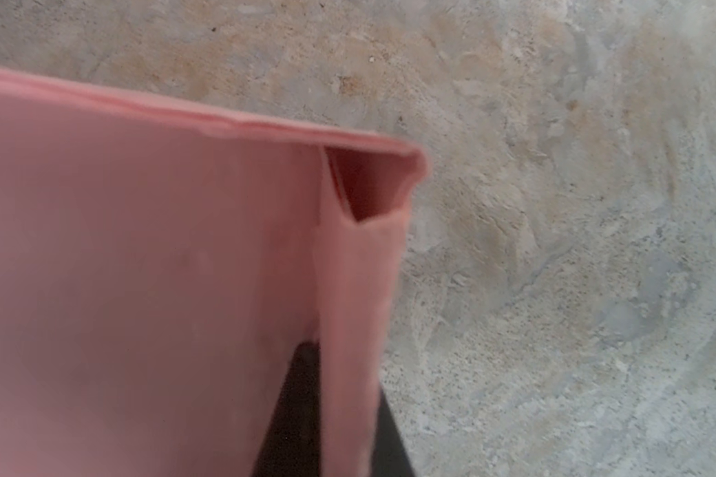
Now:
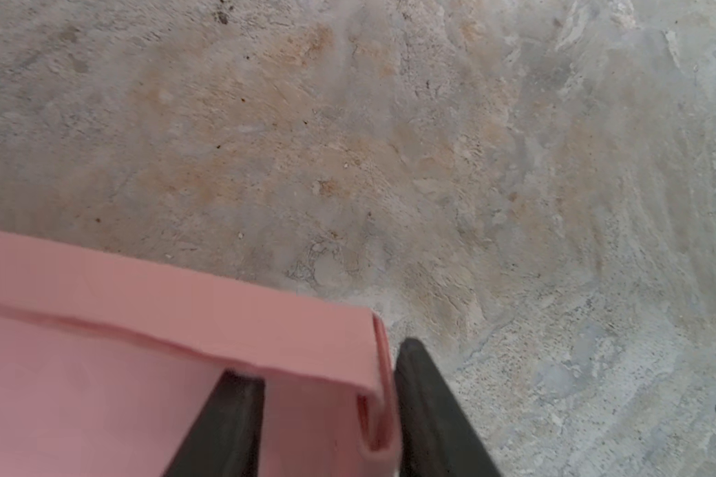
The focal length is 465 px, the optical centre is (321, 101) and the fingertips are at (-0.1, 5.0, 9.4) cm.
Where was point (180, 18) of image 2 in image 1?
out of view
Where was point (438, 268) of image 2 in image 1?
[482, 185]
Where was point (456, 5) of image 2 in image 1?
out of view
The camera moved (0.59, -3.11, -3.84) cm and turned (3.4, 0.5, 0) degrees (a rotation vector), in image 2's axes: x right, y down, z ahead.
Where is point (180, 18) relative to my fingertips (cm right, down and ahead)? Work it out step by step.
Match in image 1: out of view, so can't triangulate
Depth ≈ 20.1 cm
Right of the camera ≈ -6.1 cm
Down from the camera ≈ -3.4 cm
From the fingertips = (right, down, depth) − fingertips = (-6.1, -3.4, 20.1) − (-0.1, 5.0, 9.4) = (-6.0, -8.4, 10.7) cm
If I closed now, would that point be between the fingertips? no
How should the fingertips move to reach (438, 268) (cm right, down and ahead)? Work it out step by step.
Match in image 1: (482, 185)
Lens distortion: small, but non-square pixels can throw off triangulation
Depth ≈ 20.9 cm
Right of the camera ≈ 5.3 cm
Down from the camera ≈ 7.0 cm
From the fingertips = (right, down, depth) − fingertips = (5.3, 7.0, 20.9) − (-0.1, 5.0, 9.4) = (5.4, 2.0, 11.5) cm
If I closed now, would that point be between the fingertips? no
